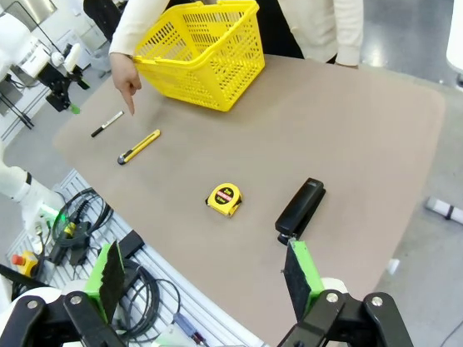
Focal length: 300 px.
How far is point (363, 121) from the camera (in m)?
0.547
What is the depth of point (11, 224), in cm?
271.7
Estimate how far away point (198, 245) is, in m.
0.557
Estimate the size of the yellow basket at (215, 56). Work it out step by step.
True size ~ 32.5 cm
Opposite edges: (136, 64), (261, 51)
Size in the image = sqrt((261 - 136)**2 + (64 - 51)**2) = 126 px
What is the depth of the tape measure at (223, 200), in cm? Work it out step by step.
True size ~ 6.0 cm
Opposite edges: (217, 210), (234, 185)
Size in the image = sqrt((234 - 217)**2 + (210 - 185)**2) = 30 px
Distance = focal length * true size / size in the image = 300 * 6.0 / 30 = 60.0 cm
